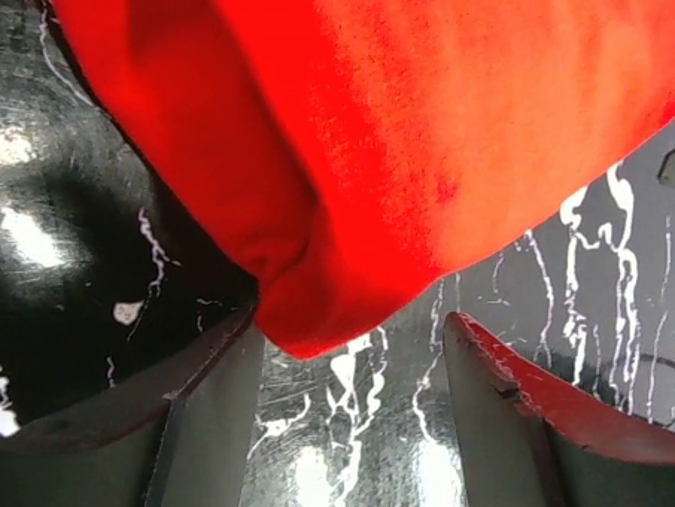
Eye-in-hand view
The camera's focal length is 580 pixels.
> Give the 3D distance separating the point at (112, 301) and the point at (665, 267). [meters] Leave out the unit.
0.302
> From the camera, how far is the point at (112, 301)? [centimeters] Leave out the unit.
13.1
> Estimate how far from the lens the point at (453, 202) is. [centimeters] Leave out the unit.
12.4
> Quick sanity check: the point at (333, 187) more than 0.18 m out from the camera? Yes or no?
No.
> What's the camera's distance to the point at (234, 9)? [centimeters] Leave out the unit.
10.0
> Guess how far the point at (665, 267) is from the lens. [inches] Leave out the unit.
12.6
